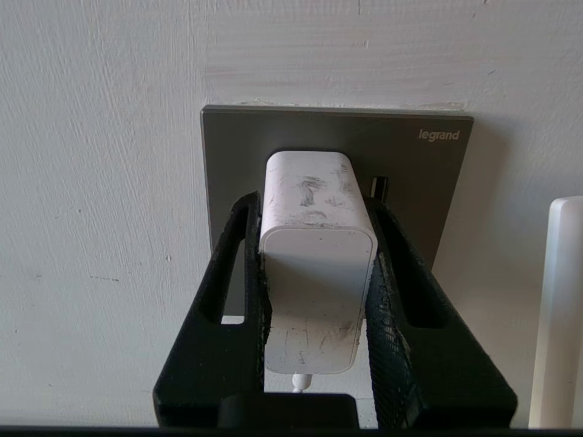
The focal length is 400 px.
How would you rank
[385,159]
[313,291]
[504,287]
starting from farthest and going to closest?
1. [504,287]
2. [385,159]
3. [313,291]

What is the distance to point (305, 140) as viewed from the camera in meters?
0.132

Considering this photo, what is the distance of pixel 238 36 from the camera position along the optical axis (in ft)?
0.407

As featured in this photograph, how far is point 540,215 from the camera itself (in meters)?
0.155

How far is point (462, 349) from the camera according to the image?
0.076m

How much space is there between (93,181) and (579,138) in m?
0.176

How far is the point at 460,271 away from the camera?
167 mm

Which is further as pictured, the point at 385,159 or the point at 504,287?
the point at 504,287

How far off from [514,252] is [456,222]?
0.097 feet

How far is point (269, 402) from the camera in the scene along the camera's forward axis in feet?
0.204

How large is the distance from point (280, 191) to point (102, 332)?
132 millimetres

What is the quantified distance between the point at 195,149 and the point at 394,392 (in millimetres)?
103

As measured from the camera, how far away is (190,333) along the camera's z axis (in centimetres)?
7.8

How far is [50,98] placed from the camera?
134mm

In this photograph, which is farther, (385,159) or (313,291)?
(385,159)

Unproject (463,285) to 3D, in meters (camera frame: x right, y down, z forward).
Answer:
(0.073, 0.029, 0.170)

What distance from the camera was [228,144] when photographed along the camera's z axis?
0.133 meters

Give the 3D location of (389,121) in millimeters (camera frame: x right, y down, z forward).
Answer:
(31, -31, 129)

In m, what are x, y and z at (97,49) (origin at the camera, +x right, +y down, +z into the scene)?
(-0.063, -0.055, 0.126)

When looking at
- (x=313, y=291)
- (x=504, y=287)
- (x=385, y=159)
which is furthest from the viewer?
(x=504, y=287)
